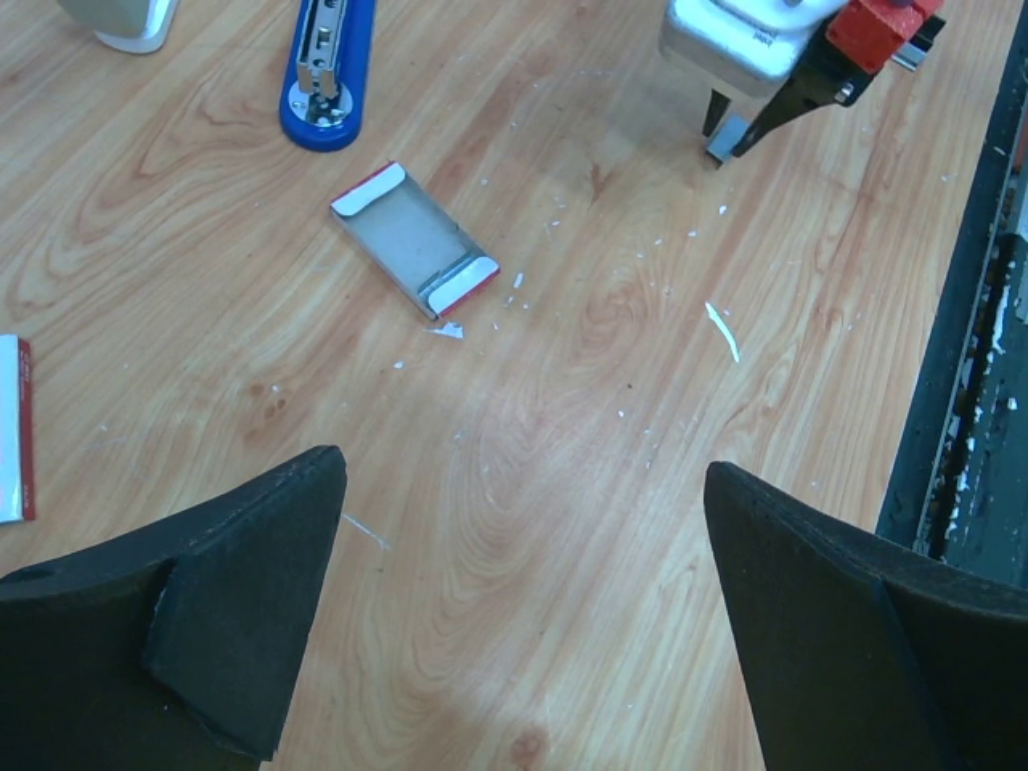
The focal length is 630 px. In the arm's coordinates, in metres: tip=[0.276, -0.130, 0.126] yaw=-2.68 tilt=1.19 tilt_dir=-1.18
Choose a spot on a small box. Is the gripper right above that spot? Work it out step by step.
Small box: at (16, 354)
Spot straight below the gripper: (466, 521)
Error right in the picture ≈ -0.171 m
Error up in the picture ≈ 0.049 m
Picture right, in the arm's axes = (cos(yaw), sin(yaw)) = (cos(-2.68), sin(-2.68)) = (-0.895, -0.445)
Picture up, in the arm's axes = (-sin(yaw), cos(yaw)) = (0.445, -0.895)
Move = error right × picture right + error up × picture up = -0.171 × (-0.895, -0.445) + 0.049 × (0.445, -0.895) = (0.175, 0.032) m
Target = tip + move = (0.276, -0.130) + (0.175, 0.032) = (0.451, -0.098) m
Distance to move = √(0.175² + 0.032²) = 0.178 m
Lined up (within 0.02 m)? 0.178 ≥ 0.02, so no
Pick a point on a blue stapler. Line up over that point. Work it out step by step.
Blue stapler: at (326, 73)
Spot straight below the gripper: (466, 521)
Error right in the picture ≈ -0.075 m
Error up in the picture ≈ 0.181 m
Picture right, in the arm's axes = (cos(yaw), sin(yaw)) = (cos(-2.68), sin(-2.68)) = (-0.895, -0.445)
Picture up, in the arm's axes = (-sin(yaw), cos(yaw)) = (0.445, -0.895)
Move = error right × picture right + error up × picture up = -0.075 × (-0.895, -0.445) + 0.181 × (0.445, -0.895) = (0.148, -0.129) m
Target = tip + move = (0.276, -0.130) + (0.148, -0.129) = (0.424, -0.259) m
Distance to move = √(0.148² + (-0.129)²) = 0.196 m
Lined up before the move (within 0.02 m)? 0.196 ≥ 0.02, so no
